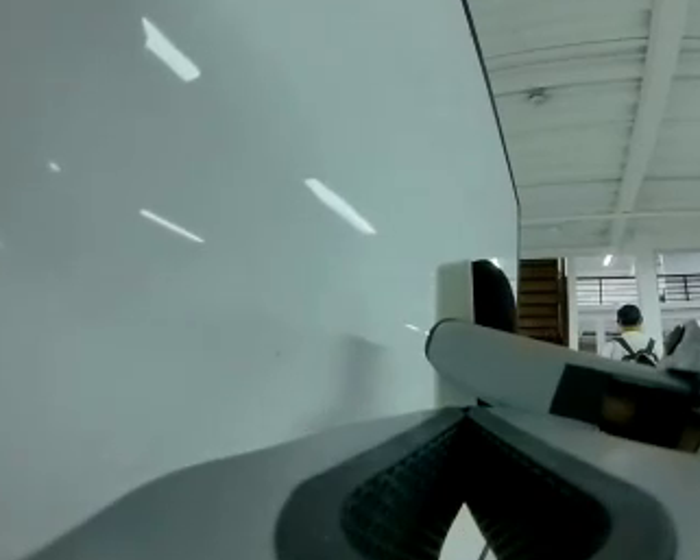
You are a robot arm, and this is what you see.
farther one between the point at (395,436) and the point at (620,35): the point at (620,35)
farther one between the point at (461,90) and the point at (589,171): the point at (589,171)
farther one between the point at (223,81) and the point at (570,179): the point at (570,179)
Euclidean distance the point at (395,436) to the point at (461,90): 0.44 m
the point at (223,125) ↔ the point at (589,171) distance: 2.50 m
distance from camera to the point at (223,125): 0.13 m
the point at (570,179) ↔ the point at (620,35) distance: 1.23 m
